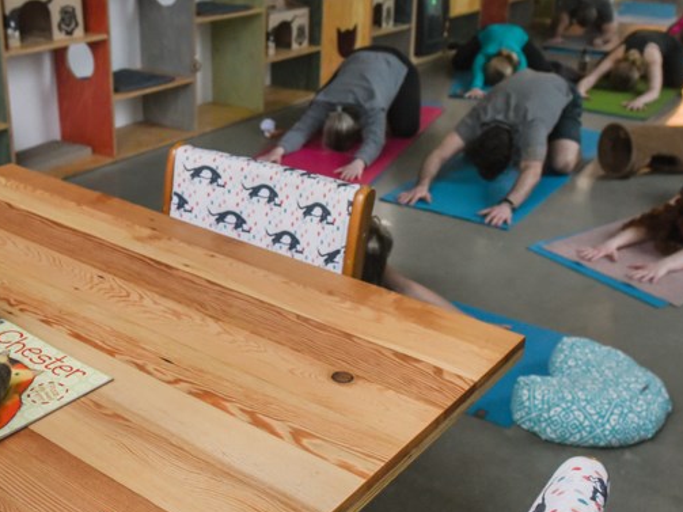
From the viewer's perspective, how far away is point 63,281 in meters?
1.37

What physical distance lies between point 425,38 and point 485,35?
57 centimetres

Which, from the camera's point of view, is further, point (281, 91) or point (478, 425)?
point (281, 91)

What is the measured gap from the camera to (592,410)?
7.37 feet

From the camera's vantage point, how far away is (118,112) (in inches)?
178

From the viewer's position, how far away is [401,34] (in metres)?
6.02

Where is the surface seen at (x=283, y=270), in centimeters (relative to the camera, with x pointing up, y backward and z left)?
(-3, -146, 10)

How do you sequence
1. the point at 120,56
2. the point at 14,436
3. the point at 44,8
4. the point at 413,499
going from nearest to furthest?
the point at 14,436 → the point at 413,499 → the point at 44,8 → the point at 120,56

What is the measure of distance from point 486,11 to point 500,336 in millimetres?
6480

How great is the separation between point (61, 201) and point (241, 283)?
52 cm

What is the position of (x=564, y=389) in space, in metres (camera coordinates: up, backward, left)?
(-0.34, -2.28, -0.57)

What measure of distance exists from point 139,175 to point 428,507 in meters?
2.38

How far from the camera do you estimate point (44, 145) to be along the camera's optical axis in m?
4.06

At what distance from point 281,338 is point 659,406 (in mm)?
1469

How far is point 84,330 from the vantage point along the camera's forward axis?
48.7 inches

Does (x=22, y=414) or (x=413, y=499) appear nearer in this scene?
(x=22, y=414)

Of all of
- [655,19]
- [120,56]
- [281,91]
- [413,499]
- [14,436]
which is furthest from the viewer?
[655,19]

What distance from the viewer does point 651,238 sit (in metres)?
3.48

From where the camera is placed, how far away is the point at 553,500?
2.65 feet

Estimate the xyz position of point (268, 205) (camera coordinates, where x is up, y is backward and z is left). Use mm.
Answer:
(97, -1661, 142)

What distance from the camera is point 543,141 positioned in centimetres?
389

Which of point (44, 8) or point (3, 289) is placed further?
point (44, 8)

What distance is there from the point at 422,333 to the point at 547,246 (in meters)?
2.32
